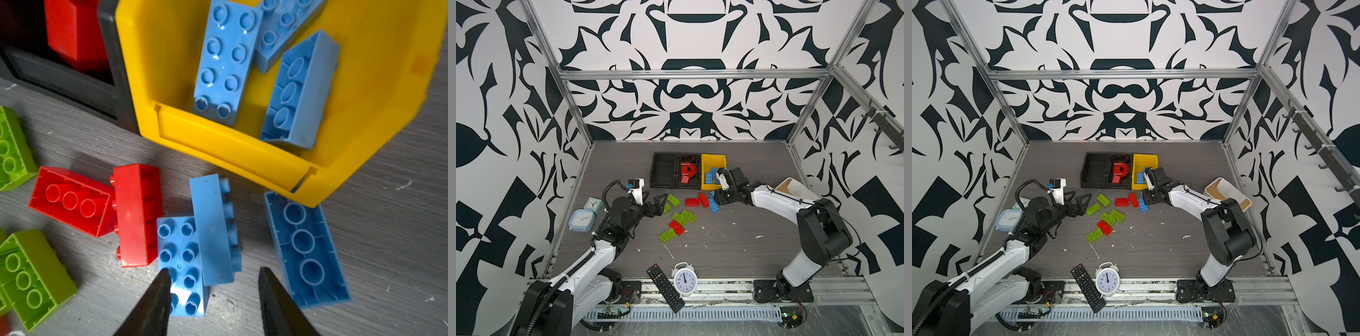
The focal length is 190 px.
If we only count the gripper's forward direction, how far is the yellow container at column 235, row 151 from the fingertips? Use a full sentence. The remaining forward travel before the fingers are even with the yellow container at column 235, row 151 is 41 millimetres.
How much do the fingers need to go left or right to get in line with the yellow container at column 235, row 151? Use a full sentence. To be in line with the yellow container at column 235, row 151, the fingertips should slide 13 millimetres to the right.
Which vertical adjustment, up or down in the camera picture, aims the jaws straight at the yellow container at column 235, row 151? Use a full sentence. To face the yellow container at column 235, row 151 head-on, the arm should shift in its camera frame up.
